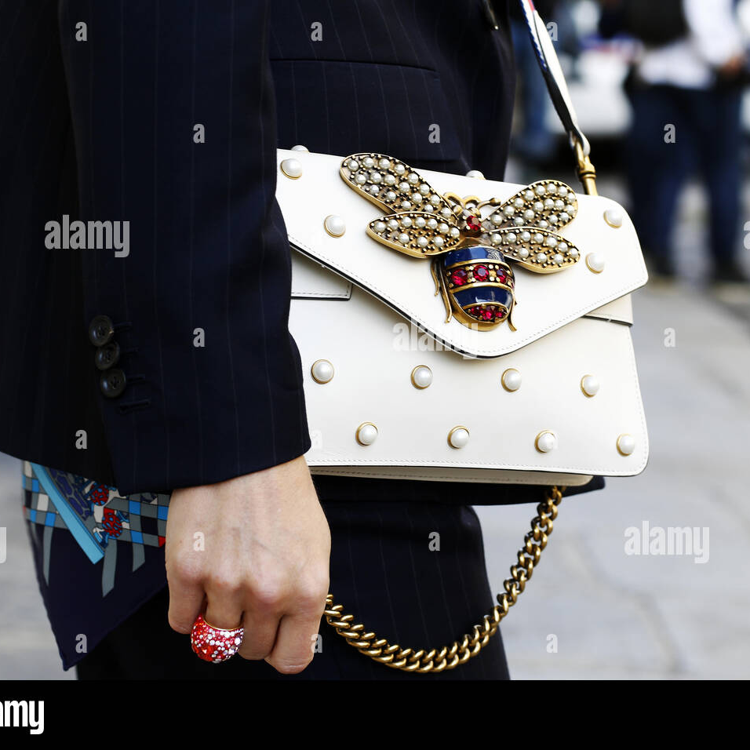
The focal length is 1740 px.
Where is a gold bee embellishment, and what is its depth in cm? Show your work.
Position in the image: (468, 234)
Endpoints: (340, 173), (568, 267)
Size in the image = √((568 − 340)² + (267 − 173)²) = 247 px
Real size ≈ 14.9 cm
Depth = focal length × real size ÷ size in the image = 1740 × 14.9 ÷ 247 = 105.0 cm
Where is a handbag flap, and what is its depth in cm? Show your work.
Position in the image: (414, 274)
Endpoints: (285, 220), (643, 284)
Size in the image = √((643 − 285)² + (284 − 220)²) = 364 px
Real size ≈ 21.8 cm
Depth = focal length × real size ÷ size in the image = 1740 × 21.8 ÷ 364 = 104.2 cm
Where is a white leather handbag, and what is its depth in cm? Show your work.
Position in the image: (445, 356)
Endpoints: (276, 194), (646, 433)
Size in the image = √((646 − 276)² + (433 − 194)²) = 440 px
Real size ≈ 26.6 cm
Depth = focal length × real size ÷ size in the image = 1740 × 26.6 ÷ 440 = 105.2 cm
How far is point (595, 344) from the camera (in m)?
1.119
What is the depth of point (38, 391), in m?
1.000
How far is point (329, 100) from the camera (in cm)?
102.5
